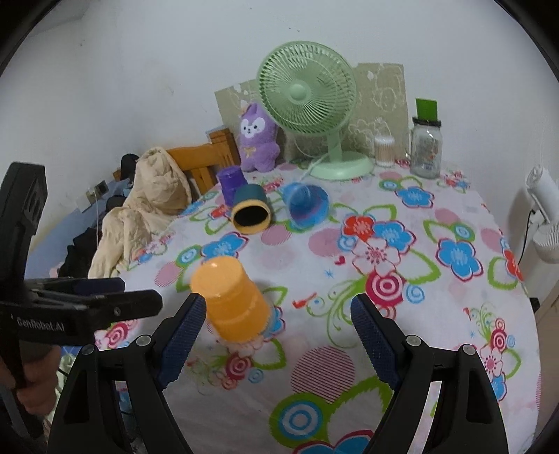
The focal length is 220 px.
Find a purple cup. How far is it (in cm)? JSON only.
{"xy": [231, 177], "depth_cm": 43.2}
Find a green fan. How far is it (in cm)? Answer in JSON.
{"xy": [307, 90], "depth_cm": 33.2}
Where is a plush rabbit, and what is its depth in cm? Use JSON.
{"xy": [259, 148], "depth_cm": 57.8}
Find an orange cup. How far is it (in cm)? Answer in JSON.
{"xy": [239, 313], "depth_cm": 18.6}
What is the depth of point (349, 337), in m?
0.192
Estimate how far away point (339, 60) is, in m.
0.279
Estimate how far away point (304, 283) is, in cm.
26.2
